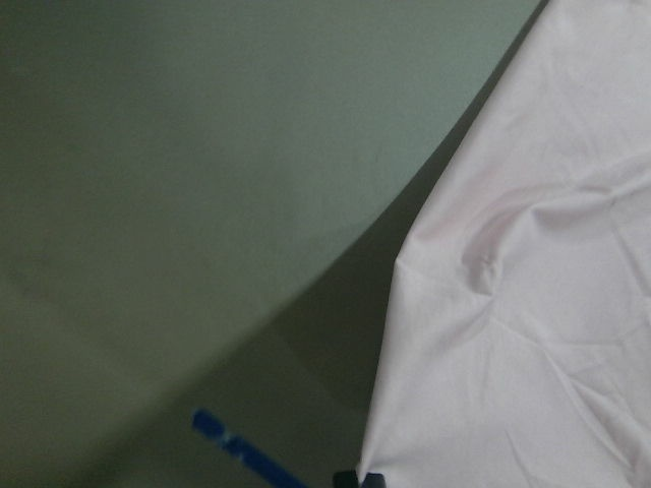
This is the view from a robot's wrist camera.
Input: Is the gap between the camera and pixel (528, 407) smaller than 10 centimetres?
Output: no
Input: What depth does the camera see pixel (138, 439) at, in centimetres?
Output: About 23.3 centimetres.
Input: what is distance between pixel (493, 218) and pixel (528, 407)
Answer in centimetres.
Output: It comes to 11.4 centimetres.
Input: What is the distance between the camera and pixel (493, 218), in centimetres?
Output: I'd estimate 28.0 centimetres.
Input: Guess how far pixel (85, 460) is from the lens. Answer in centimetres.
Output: 22.7 centimetres, roughly.
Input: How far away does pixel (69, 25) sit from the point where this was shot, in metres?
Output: About 0.228 metres from the camera.
